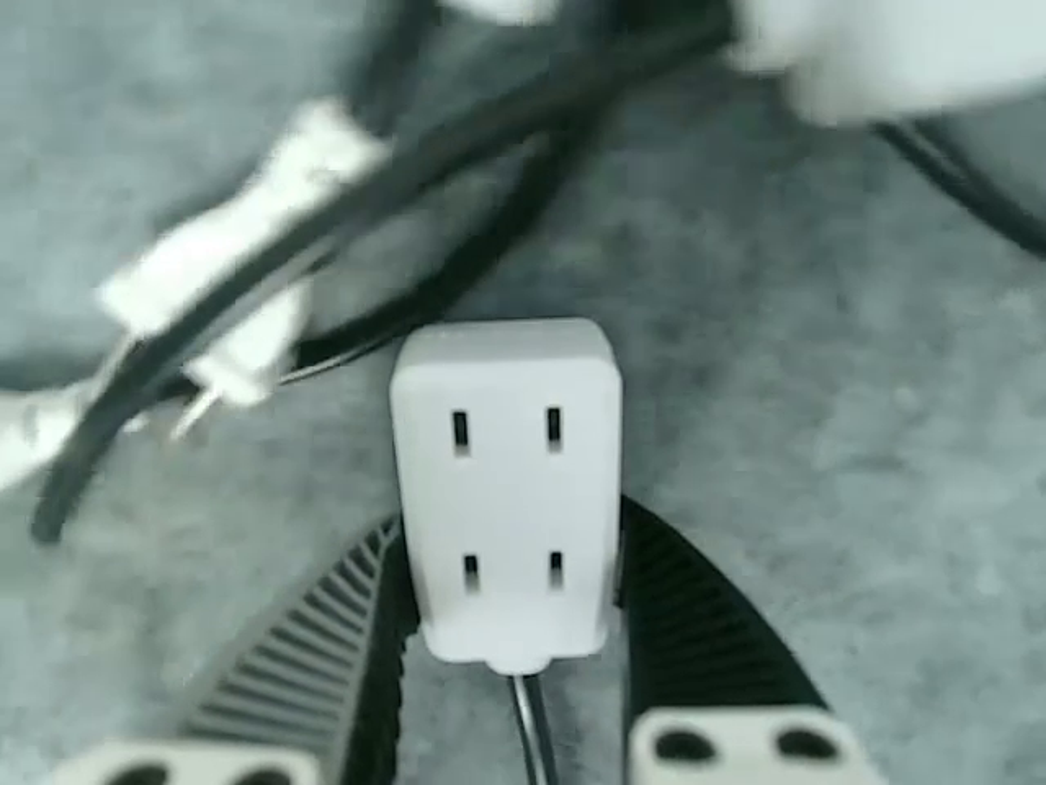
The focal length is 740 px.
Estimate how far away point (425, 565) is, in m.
0.11
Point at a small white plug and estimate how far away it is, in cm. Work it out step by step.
Pixel: (507, 408)
Edge pixels: (403, 502), (618, 494)
Span in the image = sqrt((618 - 403)^2 + (502 - 494)^2) = 215 px
Physical span: about 3.0 cm
Depth = focal length * physical span / span in the image = 740 * 3.0 / 215 = 10.3 cm
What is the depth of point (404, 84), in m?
0.10
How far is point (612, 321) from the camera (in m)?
0.11
